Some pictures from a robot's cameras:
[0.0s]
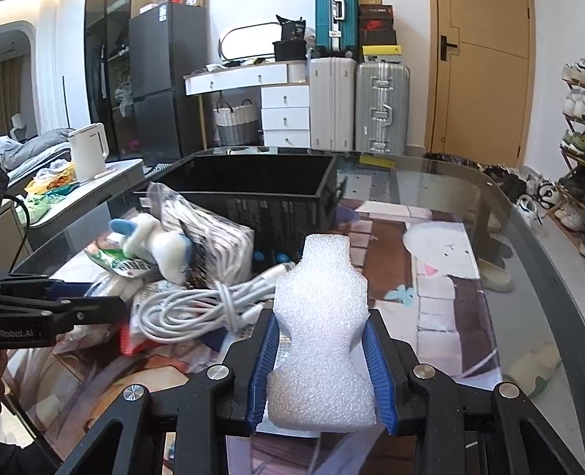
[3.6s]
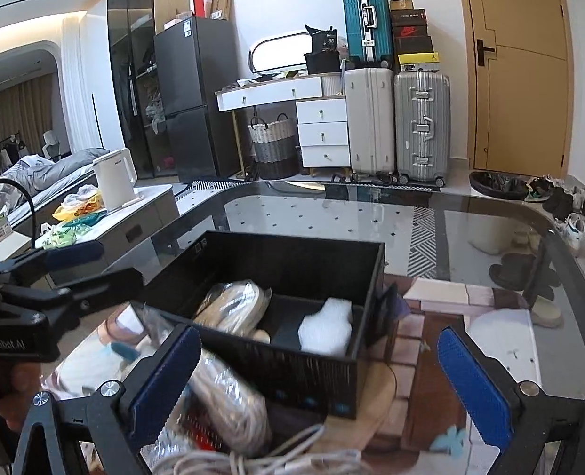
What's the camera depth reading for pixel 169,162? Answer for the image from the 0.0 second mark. Looks like 2313 mm.
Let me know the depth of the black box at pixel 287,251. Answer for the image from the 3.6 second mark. Somewhere near 260 mm.
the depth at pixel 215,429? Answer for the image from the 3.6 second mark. I'd estimate 144 mm.
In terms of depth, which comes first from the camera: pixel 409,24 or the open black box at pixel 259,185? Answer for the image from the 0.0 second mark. The open black box at pixel 259,185, I think.
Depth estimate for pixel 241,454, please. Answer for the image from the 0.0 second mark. The camera is 117 mm from pixel 241,454.
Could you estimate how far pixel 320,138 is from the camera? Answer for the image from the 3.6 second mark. 1875 mm.
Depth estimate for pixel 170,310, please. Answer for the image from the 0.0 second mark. The camera is 170 mm from pixel 170,310.
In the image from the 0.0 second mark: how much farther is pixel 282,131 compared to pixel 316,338 Approximately 1861 mm.
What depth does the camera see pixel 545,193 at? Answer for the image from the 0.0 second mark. I'd estimate 1281 mm.
